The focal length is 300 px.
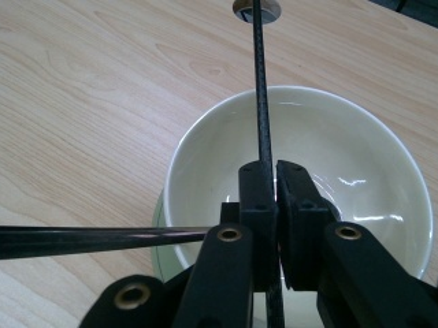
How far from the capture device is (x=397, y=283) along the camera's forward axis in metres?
0.052

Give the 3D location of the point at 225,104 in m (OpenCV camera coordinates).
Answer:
(0.003, -0.031, 0.153)

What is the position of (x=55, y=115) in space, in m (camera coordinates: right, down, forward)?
(-0.125, -0.037, 0.239)

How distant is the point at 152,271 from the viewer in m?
0.184

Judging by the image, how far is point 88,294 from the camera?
7.06 inches

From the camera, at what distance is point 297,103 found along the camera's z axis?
0.163 m

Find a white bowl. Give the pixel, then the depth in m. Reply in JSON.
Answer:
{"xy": [365, 157], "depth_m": 0.160}

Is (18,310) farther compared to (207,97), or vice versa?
(207,97)

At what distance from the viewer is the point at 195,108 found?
0.791 feet

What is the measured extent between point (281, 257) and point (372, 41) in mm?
278

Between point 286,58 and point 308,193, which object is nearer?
point 308,193

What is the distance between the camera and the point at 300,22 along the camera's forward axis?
0.953 feet

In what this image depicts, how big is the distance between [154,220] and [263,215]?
0.135 metres

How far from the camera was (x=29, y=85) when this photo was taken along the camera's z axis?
9.94 inches

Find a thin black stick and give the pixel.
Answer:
[259,82]

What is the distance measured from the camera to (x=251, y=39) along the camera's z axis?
0.916 ft

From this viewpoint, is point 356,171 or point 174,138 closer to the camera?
point 356,171

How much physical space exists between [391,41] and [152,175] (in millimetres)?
261

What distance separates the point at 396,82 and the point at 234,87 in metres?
0.146
